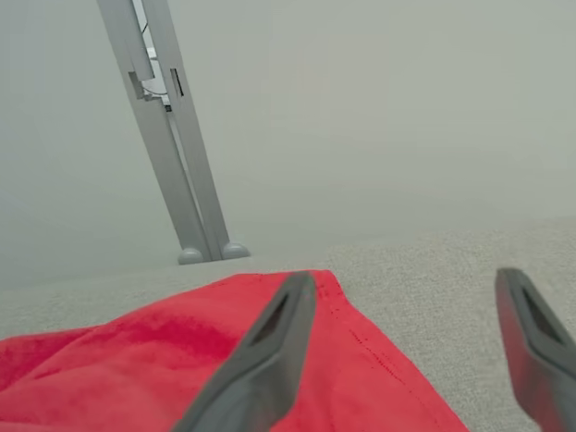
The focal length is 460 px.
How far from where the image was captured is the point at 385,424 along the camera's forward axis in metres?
0.210

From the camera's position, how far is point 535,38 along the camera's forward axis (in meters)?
0.589

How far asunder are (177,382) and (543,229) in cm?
34.3

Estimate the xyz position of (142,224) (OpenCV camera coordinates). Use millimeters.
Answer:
(-210, 14, 744)

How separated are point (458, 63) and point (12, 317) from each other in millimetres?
573

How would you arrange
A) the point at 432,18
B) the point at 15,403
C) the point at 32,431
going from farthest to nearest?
1. the point at 432,18
2. the point at 15,403
3. the point at 32,431

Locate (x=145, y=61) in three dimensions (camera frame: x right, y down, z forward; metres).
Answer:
(-0.177, -0.197, 0.648)

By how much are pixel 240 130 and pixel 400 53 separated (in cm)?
24.5

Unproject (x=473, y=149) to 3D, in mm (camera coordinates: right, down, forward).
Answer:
(279, -103, 659)

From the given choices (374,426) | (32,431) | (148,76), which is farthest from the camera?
(148,76)

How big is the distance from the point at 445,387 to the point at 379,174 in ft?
1.549

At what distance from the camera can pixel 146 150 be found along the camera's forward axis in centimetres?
69.5

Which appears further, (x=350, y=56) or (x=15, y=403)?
(x=350, y=56)

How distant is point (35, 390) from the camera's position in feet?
0.781

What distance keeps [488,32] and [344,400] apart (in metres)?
0.554

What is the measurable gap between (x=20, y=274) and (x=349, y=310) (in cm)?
65.3

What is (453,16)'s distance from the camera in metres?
0.589

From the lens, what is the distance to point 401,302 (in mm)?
328

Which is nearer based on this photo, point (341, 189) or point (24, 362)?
point (24, 362)

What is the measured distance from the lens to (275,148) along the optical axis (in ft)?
2.236

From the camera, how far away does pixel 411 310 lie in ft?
1.038

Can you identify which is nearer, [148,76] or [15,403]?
[15,403]

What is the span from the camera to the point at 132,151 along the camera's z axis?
69.7cm
